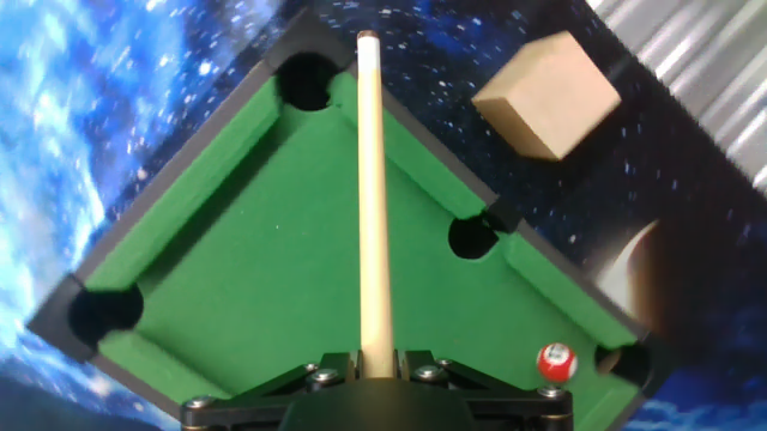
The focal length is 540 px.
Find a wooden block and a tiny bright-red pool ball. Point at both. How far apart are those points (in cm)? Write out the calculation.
Wooden block: at (549, 96), depth ≈ 34.5 cm
Tiny bright-red pool ball: at (557, 359), depth ≈ 36.2 cm
Gap in the image plane ≈ 17.2 cm
Depth gap = 36.2 − 34.5 = 1.7 cm
Total distance = √(gap in the image plane² + depth gap²) = √(17.2² + 1.7²) = 17.3 cm
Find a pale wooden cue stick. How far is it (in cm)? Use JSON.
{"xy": [376, 334], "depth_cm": 16.4}
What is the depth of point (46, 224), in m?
0.362
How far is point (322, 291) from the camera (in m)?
0.344
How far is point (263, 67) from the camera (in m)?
0.303
